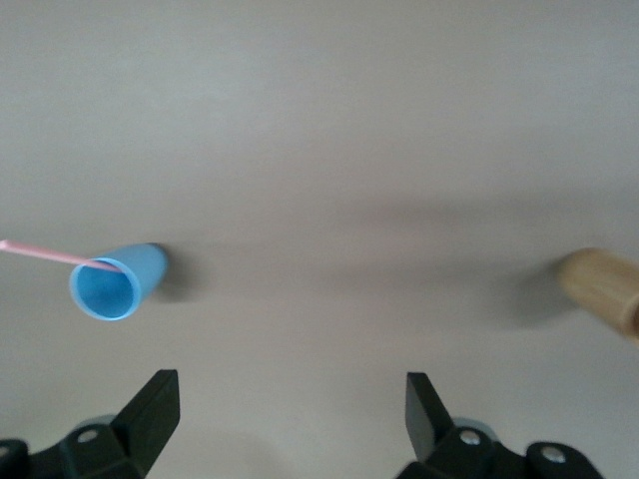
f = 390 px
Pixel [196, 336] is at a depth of 22.3 inches.
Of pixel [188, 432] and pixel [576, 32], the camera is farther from pixel [188, 432].
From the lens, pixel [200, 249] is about 20.9 inches away.
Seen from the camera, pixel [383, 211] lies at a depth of 19.8 inches.
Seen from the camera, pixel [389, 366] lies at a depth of 22.2 inches.
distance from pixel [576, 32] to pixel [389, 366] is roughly 18.9 inches
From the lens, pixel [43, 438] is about 24.9 inches away.
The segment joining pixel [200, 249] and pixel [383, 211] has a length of 10.0 inches.
